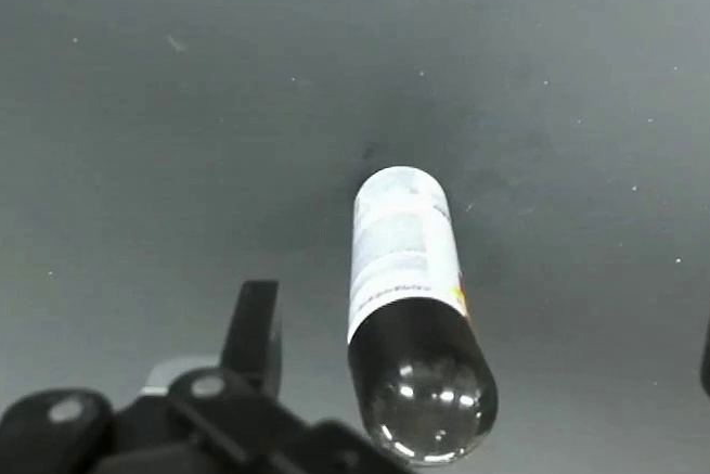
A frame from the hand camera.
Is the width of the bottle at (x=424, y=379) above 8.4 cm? no
